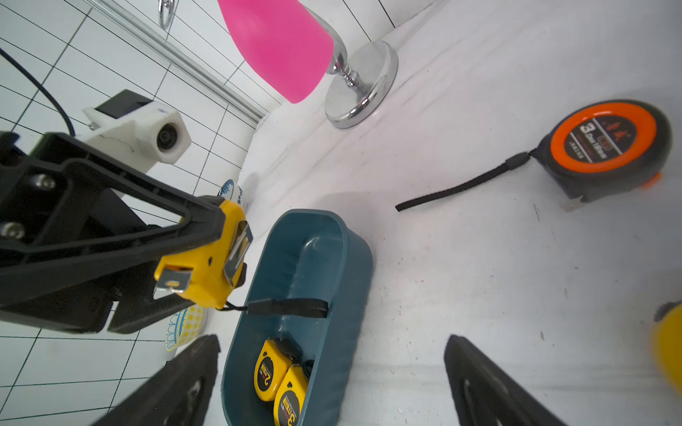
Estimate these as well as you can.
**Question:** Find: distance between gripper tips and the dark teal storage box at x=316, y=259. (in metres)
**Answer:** Estimated at 0.261 m.

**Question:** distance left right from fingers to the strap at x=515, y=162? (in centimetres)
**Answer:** About 16.0 cm right, I think.

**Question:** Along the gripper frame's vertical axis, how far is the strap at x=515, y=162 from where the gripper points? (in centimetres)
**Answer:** It's 3.2 cm up.

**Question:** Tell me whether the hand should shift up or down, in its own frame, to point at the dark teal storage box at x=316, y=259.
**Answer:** It's down in the gripper's frame.

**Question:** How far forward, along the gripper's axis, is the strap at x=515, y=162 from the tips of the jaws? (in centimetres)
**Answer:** Estimated 14.5 cm.

